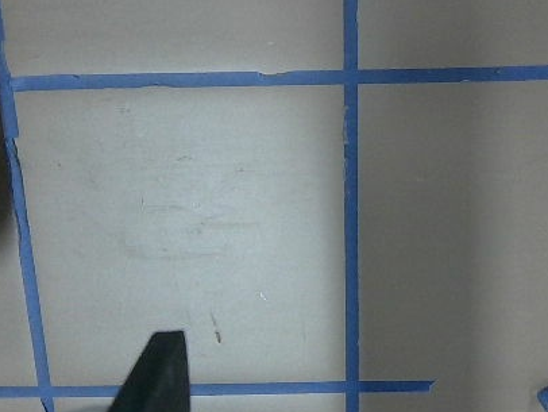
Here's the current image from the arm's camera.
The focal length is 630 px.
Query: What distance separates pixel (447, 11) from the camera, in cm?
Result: ~41.0 cm.
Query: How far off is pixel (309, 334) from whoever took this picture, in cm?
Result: ~48.3 cm.
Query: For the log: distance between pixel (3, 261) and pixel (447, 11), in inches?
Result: ~14.4 in.
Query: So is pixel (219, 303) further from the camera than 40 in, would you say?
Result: No.
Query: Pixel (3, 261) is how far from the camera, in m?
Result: ~0.487 m.
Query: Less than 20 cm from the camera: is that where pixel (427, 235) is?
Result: No.
